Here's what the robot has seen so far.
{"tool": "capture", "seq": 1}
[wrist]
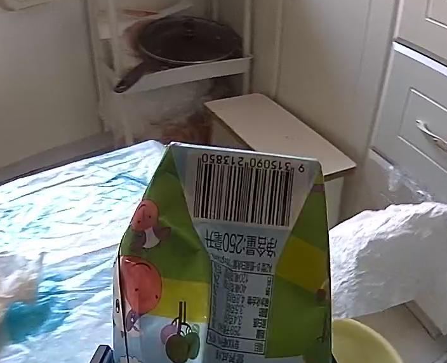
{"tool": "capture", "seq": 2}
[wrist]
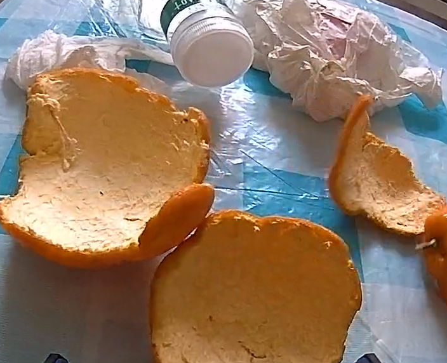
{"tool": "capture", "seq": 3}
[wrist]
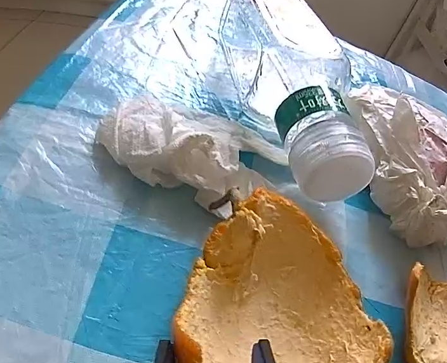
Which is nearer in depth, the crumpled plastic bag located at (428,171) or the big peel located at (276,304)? the big peel
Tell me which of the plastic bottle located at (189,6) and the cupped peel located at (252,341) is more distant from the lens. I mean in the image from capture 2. the plastic bottle
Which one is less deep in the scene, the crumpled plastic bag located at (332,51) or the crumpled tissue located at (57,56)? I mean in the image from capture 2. the crumpled tissue
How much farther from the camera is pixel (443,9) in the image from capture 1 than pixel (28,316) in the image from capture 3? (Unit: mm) 363 millimetres
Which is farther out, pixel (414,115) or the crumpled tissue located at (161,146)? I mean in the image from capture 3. pixel (414,115)
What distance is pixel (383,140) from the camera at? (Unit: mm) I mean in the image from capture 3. approx. 219 millimetres
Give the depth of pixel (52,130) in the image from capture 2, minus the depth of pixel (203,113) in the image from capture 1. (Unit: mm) -923 millimetres
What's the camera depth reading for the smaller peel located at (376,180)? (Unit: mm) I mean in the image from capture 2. approx. 189 millimetres
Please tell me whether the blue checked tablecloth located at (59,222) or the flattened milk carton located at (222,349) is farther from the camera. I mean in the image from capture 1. the blue checked tablecloth
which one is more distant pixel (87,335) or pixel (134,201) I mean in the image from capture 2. pixel (134,201)
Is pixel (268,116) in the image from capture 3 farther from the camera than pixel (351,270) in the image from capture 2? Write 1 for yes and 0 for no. 1
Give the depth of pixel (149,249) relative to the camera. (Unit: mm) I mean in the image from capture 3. approx. 158 millimetres
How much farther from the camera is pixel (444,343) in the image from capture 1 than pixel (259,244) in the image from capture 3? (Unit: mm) 563 millimetres
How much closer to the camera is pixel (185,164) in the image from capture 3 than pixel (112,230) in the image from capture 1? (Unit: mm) 174 millimetres
